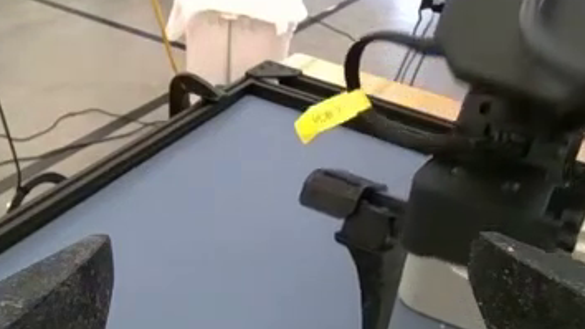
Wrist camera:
Taking depth into account, the spot at pixel x=309, y=298 and the spot at pixel x=313, y=25 are 319 cm apart.
Taking depth into account, the spot at pixel x=38, y=238 and the spot at pixel x=470, y=319 are 37 cm apart.
Taking depth into account, the spot at pixel x=382, y=313 and the spot at pixel x=276, y=328 are 14 cm apart.
From the lens, the spot at pixel x=309, y=298 is about 45 cm away.
The estimated depth of the spot at pixel x=276, y=328 from the camera is 42 cm.
Looking through the camera, the spot at pixel x=382, y=313 is about 30 cm away.
